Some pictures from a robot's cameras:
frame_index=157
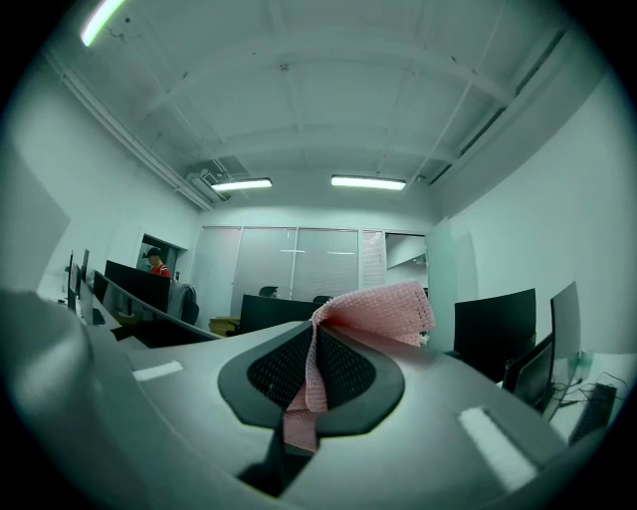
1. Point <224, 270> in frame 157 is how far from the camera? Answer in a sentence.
The camera is separated from point <224, 270> in frame 157 by 2.71 m.
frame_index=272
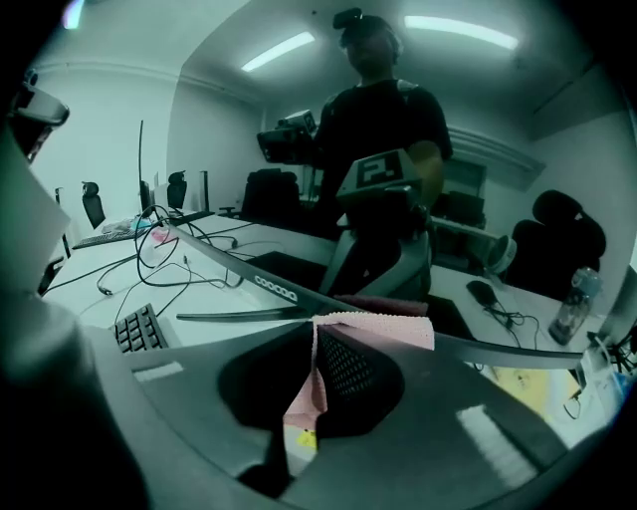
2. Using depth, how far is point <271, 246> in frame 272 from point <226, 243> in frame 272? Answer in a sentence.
Point <271, 246> in frame 272 and point <226, 243> in frame 272 are 0.17 m apart.
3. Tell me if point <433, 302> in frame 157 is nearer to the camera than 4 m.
yes
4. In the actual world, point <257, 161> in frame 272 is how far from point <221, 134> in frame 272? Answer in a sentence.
A string stretched from point <257, 161> in frame 272 to point <221, 134> in frame 272 would measure 1.11 m.
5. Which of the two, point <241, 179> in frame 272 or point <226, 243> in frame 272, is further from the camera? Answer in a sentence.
Of point <241, 179> in frame 272 and point <226, 243> in frame 272, the one sitting further away is point <241, 179> in frame 272.
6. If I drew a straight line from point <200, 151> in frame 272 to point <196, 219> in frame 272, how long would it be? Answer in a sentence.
Point <200, 151> in frame 272 and point <196, 219> in frame 272 are 2.53 m apart.
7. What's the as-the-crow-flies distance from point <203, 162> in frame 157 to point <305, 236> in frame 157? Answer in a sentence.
Point <203, 162> in frame 157 and point <305, 236> in frame 157 sit about 2.81 m from each other.
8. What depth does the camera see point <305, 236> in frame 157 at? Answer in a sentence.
Measured from the camera, point <305, 236> in frame 157 is 2.81 m away.
